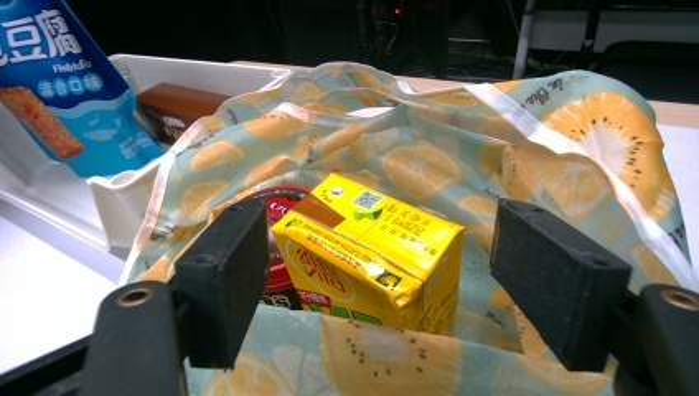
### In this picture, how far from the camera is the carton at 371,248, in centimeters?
12.4

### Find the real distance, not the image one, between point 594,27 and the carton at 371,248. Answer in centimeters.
95.1

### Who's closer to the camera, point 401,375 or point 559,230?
point 559,230

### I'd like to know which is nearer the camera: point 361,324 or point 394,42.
point 361,324

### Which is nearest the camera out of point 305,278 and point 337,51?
point 305,278

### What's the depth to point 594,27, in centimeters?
79.6

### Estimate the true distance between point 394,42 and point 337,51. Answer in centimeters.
52.0

